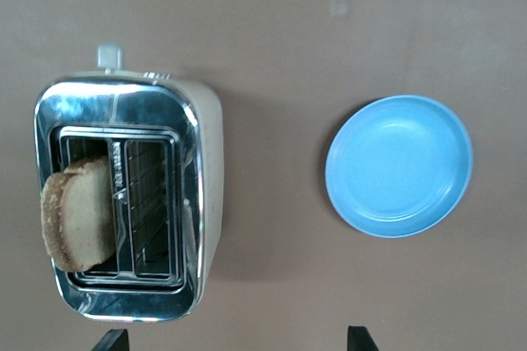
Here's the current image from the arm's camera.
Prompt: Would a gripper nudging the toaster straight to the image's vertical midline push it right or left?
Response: right

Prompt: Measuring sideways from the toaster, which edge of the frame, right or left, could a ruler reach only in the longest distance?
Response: right

